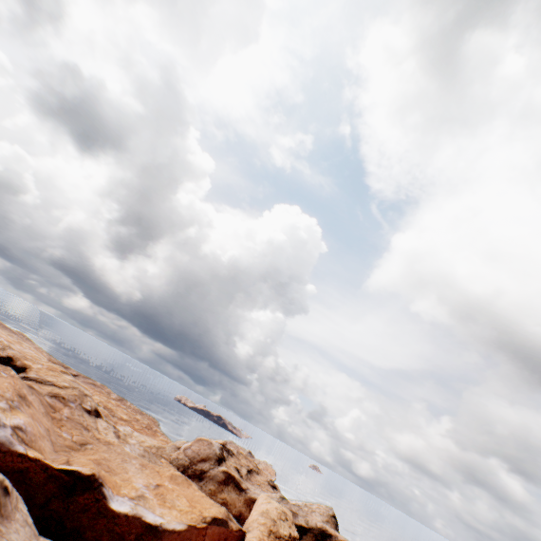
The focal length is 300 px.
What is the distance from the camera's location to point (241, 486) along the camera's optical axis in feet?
128

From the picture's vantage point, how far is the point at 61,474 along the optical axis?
18.6 meters

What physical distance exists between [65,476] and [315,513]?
34.7 m

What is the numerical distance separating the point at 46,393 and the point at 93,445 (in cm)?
626

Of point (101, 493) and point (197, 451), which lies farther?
point (197, 451)

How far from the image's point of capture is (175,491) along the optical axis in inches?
1026

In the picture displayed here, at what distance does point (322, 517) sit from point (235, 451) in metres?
23.9

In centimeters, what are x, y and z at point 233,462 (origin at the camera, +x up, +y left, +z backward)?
(-3045, 573, -4763)

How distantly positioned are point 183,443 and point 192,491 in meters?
19.9

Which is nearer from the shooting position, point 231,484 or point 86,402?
point 86,402

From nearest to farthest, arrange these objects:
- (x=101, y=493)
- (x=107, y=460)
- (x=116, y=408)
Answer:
(x=101, y=493) → (x=107, y=460) → (x=116, y=408)

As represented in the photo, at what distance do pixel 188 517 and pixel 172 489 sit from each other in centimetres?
385

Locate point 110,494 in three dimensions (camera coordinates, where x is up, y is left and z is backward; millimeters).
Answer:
(-14662, 10438, -19887)

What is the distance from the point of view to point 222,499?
37.9 meters

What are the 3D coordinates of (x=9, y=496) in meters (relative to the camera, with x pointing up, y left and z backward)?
(-9.94, 11.43, -13.41)

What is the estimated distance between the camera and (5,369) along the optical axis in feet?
75.6

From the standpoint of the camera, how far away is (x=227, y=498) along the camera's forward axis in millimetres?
37959

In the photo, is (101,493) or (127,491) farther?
(127,491)

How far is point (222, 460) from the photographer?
4267cm

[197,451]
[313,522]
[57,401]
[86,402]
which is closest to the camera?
[57,401]

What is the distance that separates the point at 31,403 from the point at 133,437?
25397 millimetres

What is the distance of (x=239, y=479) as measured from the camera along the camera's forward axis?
40099 millimetres

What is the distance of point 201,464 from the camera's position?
4168 centimetres
